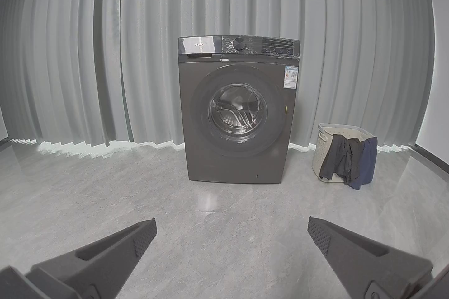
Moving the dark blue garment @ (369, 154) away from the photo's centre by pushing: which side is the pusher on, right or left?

left

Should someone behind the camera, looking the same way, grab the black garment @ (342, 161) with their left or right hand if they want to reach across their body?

left

